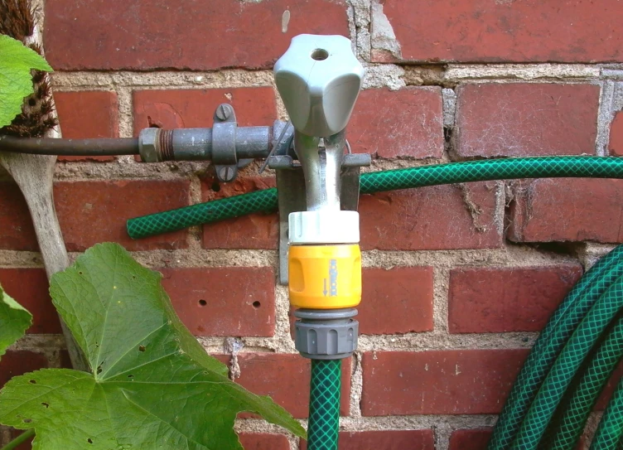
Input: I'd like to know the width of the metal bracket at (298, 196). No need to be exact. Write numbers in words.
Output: Seventy-one millimetres
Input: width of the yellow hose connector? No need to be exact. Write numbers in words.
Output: Forty millimetres
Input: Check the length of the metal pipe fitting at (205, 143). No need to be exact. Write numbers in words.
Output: Eighty-seven millimetres
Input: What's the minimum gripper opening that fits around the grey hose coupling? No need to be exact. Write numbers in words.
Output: Thirty-five millimetres
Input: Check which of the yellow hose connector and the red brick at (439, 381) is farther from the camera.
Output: The red brick
